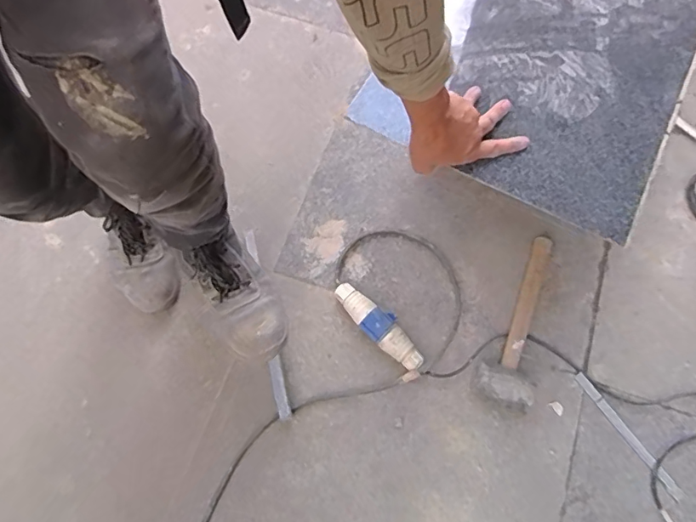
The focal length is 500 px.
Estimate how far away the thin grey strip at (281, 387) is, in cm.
85.3
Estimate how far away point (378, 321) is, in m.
0.87
